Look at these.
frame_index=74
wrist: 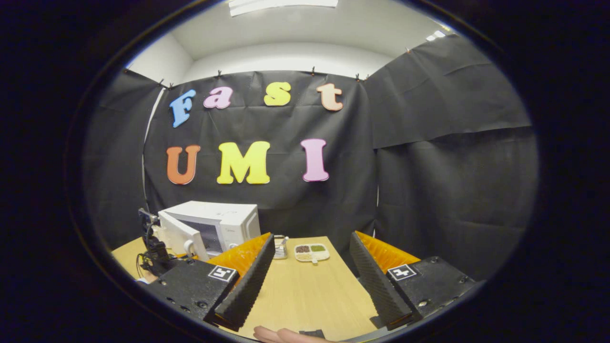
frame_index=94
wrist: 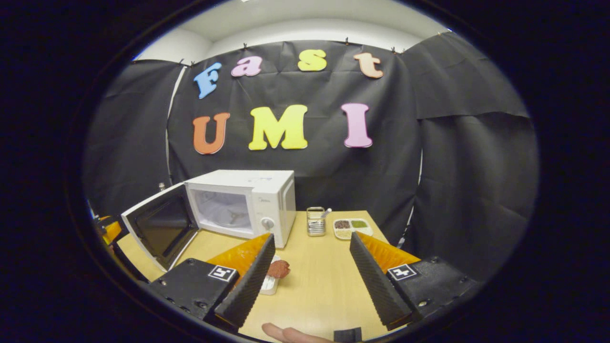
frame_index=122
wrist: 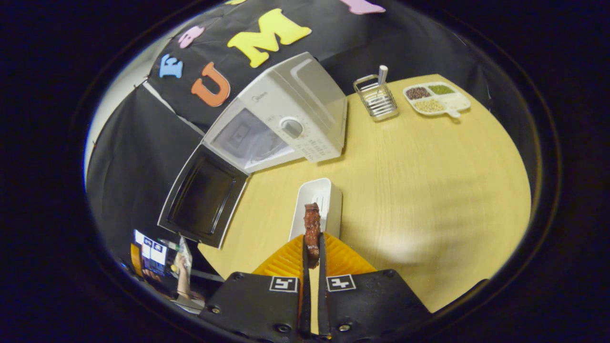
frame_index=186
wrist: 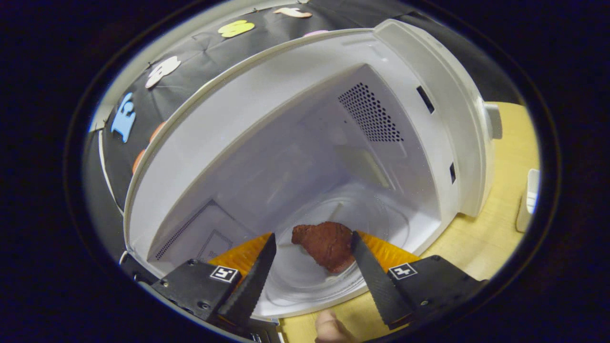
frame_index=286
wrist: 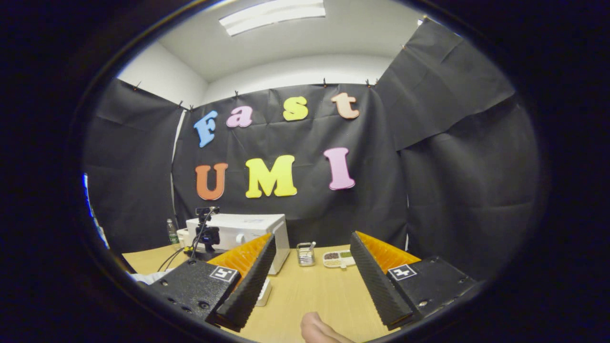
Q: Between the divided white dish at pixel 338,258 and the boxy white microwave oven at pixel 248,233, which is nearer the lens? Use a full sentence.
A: Of the boxy white microwave oven at pixel 248,233 and the divided white dish at pixel 338,258, the shallower in depth is the boxy white microwave oven.
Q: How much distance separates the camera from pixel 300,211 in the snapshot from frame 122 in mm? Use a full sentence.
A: Relative to the camera, pixel 300,211 in the snapshot from frame 122 sits at a depth of 269 millimetres.
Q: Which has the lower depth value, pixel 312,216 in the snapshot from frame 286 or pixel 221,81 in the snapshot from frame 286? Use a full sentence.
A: Of pixel 312,216 in the snapshot from frame 286 and pixel 221,81 in the snapshot from frame 286, the one in front from the camera's view is pixel 312,216 in the snapshot from frame 286.
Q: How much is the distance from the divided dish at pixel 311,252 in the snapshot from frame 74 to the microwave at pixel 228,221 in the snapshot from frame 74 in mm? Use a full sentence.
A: The distance separating the divided dish at pixel 311,252 in the snapshot from frame 74 and the microwave at pixel 228,221 in the snapshot from frame 74 is roughly 399 millimetres.
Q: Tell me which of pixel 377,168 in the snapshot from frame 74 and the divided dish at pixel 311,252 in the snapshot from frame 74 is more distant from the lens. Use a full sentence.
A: Measured from the camera, the farther of pixel 377,168 in the snapshot from frame 74 and the divided dish at pixel 311,252 in the snapshot from frame 74 is pixel 377,168 in the snapshot from frame 74.
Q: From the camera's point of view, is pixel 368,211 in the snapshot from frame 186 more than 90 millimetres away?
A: Yes.
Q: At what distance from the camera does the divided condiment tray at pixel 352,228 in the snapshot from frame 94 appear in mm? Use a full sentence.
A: The estimated depth of the divided condiment tray at pixel 352,228 in the snapshot from frame 94 from the camera is 578 millimetres.
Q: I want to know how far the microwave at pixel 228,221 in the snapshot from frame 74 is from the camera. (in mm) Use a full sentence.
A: The distance from the camera to the microwave at pixel 228,221 in the snapshot from frame 74 is 462 millimetres.
